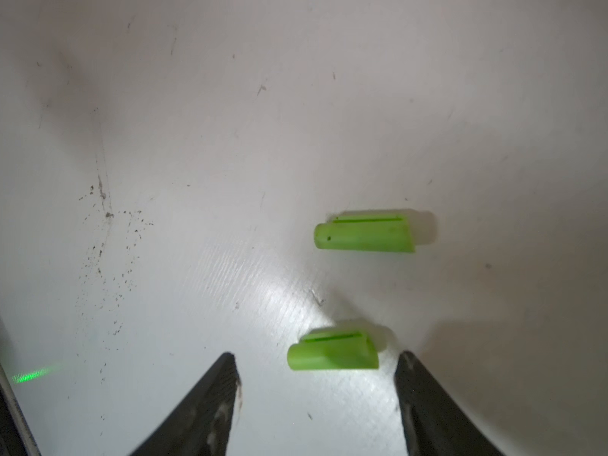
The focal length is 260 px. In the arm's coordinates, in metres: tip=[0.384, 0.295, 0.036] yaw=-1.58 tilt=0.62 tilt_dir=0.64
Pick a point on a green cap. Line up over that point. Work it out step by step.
Green cap: at (331, 349)
Where the gripper would land: (325, 353)
Gap right in the picture ≈ 0.002 m
Gap up in the picture ≈ 0.002 m
Picture right, in the arm's axes = (cos(yaw), sin(yaw)) = (cos(-1.58), sin(-1.58)) = (-0.009, -1.000)
Picture up, in the arm's axes = (-sin(yaw), cos(yaw)) = (1.000, -0.009)
Move = gap right · picture right + gap up · picture up = 0.002 · (-0.009, -1.000) + 0.002 · (1.000, -0.009) = (0.002, -0.002) m
New position = tip + move = (0.384, 0.295) + (0.002, -0.002) = (0.386, 0.293) m
Distance to move = √(0.002² + (-0.002)²) = 0.003 m
Lined up before the move (within 0.02 m)? 0.003 < 0.02, so yes
